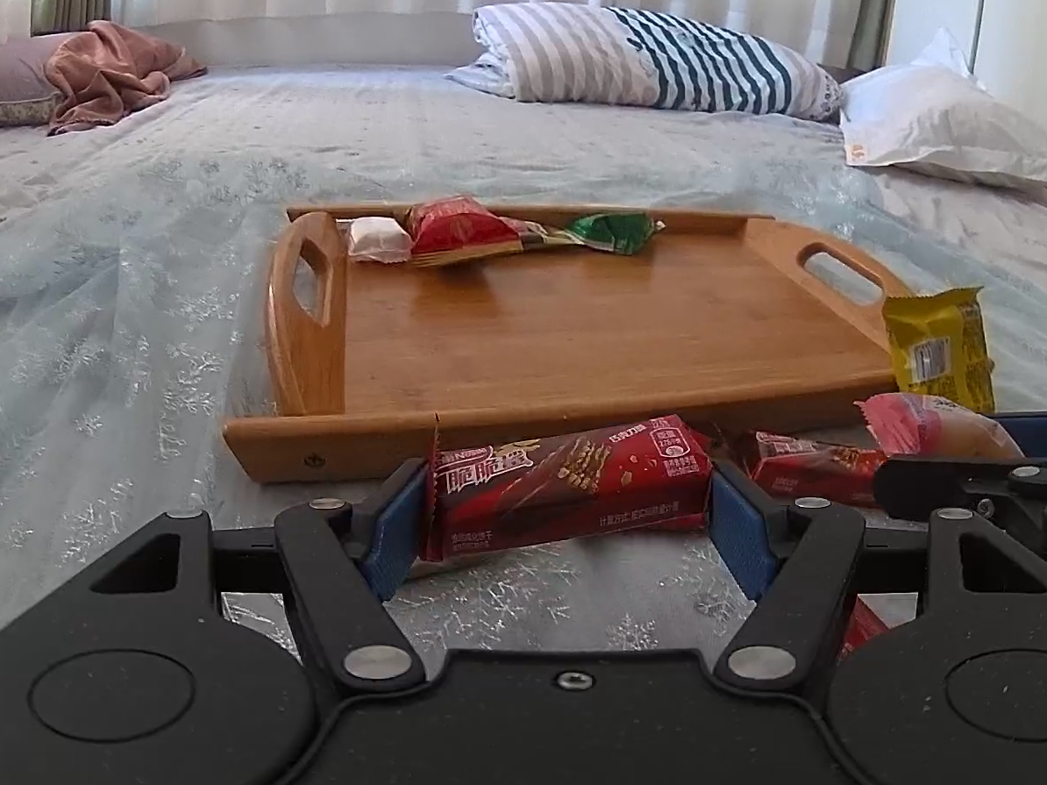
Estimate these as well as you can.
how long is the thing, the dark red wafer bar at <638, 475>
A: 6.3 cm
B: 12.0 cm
A: 6.3 cm
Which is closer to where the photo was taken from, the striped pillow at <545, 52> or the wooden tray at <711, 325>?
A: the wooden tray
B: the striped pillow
A: the wooden tray
